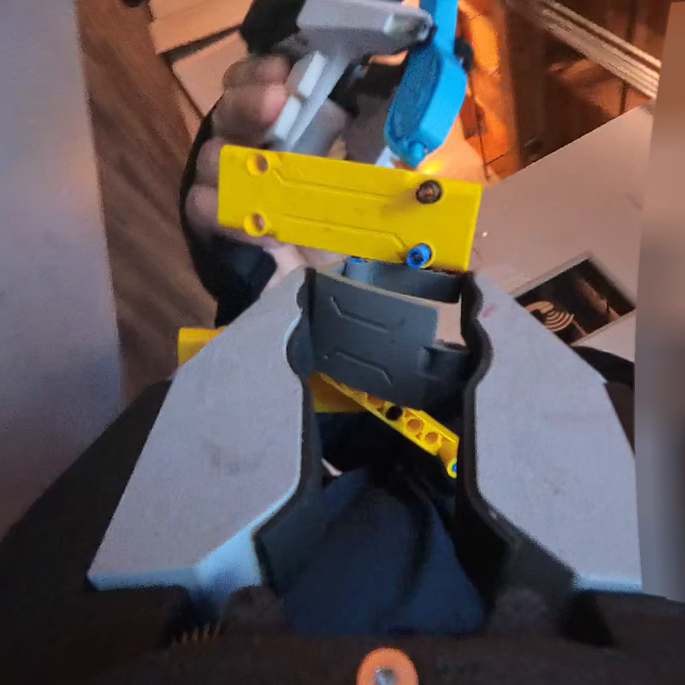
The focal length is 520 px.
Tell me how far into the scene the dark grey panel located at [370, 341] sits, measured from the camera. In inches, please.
4.7 inches
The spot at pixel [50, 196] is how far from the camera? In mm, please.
251 millimeters
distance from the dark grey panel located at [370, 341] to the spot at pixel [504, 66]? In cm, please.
523.3 centimeters
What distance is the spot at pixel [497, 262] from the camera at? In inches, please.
117.5 inches
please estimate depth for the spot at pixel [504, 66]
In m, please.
4.452 meters
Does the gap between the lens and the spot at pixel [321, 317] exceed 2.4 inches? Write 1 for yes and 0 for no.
1
